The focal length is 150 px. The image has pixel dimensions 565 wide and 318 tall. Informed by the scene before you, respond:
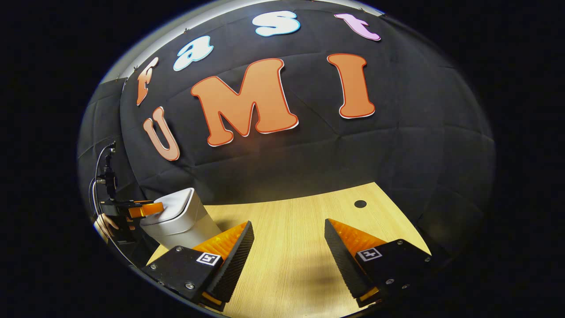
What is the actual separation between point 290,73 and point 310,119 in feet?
0.677

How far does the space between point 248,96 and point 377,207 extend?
718 millimetres

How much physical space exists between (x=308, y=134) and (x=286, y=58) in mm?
337

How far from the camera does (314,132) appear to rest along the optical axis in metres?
0.509

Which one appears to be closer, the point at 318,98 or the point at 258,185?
the point at 318,98

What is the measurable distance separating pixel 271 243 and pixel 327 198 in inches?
13.65

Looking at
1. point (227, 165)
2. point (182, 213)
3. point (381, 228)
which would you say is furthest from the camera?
point (227, 165)

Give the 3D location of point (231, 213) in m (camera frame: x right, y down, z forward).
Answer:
(-0.280, 0.307, 0.685)

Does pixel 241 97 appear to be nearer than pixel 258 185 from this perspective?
Yes

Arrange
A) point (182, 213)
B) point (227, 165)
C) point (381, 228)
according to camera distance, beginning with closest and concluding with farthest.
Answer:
point (182, 213) → point (381, 228) → point (227, 165)

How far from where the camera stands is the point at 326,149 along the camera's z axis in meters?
0.543

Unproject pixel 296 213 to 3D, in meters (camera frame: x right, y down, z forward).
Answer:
(0.061, 0.256, 0.599)

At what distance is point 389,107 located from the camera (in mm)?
431

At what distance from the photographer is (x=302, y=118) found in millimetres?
483

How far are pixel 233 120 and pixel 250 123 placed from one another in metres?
0.070

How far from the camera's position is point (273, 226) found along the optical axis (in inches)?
21.70

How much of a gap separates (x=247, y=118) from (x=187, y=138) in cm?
31.0

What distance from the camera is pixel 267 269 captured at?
345mm

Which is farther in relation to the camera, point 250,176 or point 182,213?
point 250,176

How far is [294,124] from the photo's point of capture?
0.493 metres

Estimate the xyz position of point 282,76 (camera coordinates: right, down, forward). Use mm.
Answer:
(-3, -337, 404)

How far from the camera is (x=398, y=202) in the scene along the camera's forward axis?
70.3 centimetres

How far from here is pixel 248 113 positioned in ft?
1.548
